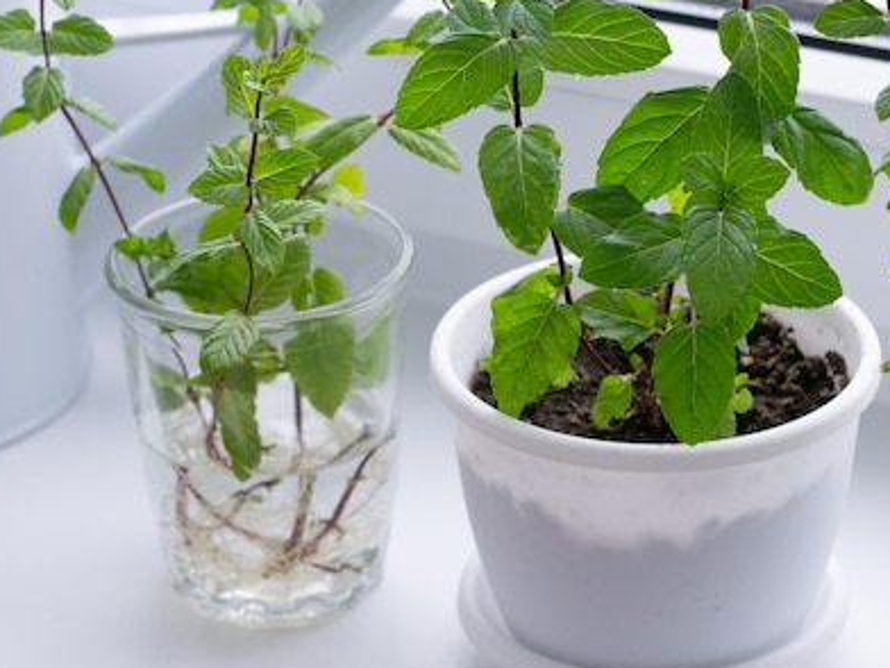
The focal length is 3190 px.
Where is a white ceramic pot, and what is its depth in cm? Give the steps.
Pixel: (655, 532)
Endpoints: (468, 514), (832, 546)
Apparent size = √((832 − 468)² + (546 − 514)²) = 365 px
True size ≈ 9.4 cm
Depth = focal length × true size / apparent size = 3190 × 9.4 / 365 = 82.2 cm
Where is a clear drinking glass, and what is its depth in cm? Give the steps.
Pixel: (303, 451)
Endpoints: (262, 623), (330, 210)
Apparent size = √((330 − 262)² + (623 − 210)²) = 419 px
True size ≈ 11.9 cm
Depth = focal length × true size / apparent size = 3190 × 11.9 / 419 = 90.6 cm
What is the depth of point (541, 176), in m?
0.780
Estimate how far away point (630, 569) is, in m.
0.819
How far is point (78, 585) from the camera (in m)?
0.926
